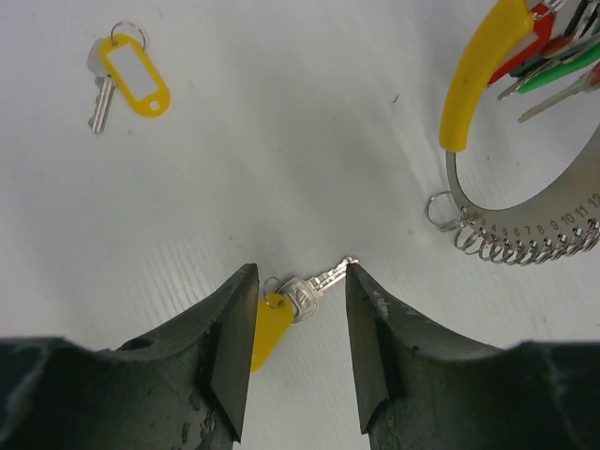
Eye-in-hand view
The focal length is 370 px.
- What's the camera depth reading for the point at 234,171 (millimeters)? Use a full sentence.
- The camera sees the point at 234,171 at a depth of 206 mm.
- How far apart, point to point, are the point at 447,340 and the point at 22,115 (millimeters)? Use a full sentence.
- The real-world distance between the point at 447,340 and the point at 22,115 is approximately 231 mm.
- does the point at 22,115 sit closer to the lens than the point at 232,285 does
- no
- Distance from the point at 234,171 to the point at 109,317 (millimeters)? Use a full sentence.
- The straight-line distance between the point at 109,317 and the point at 234,171 is 103 mm.
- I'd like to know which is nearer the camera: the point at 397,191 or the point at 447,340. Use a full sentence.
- Checking the point at 397,191 against the point at 447,340, the one with less depth is the point at 447,340.
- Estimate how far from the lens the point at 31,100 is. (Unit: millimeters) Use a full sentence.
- The distance between the lens and the point at 31,100 is 194 mm.
